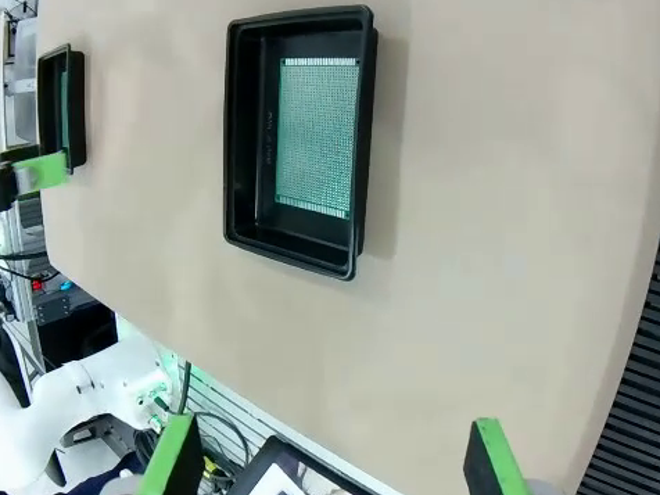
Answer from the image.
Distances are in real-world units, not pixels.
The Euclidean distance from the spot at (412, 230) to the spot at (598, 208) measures 5 in.
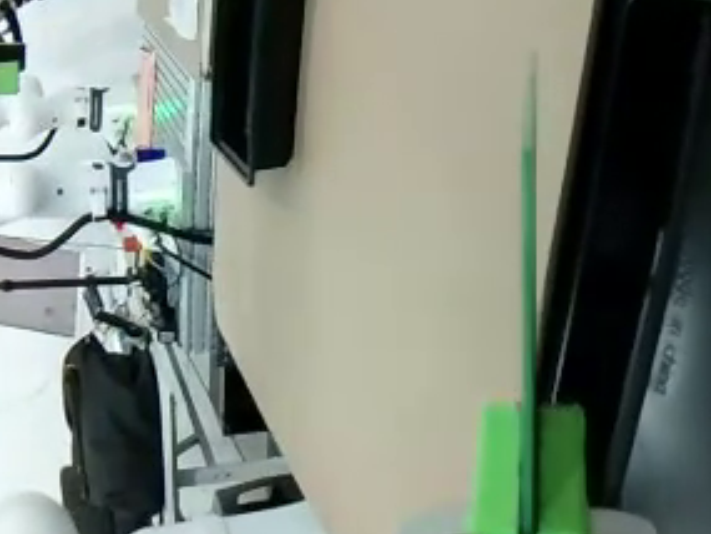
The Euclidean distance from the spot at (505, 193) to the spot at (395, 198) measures 4 in.
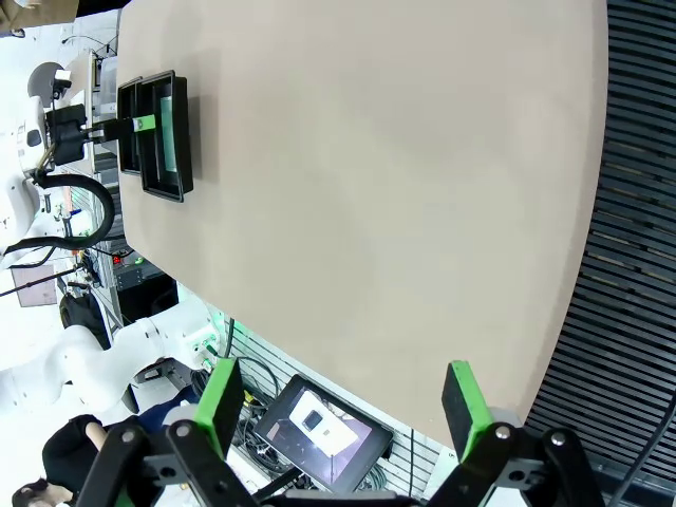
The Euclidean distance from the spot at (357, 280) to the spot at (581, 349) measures 9 in.
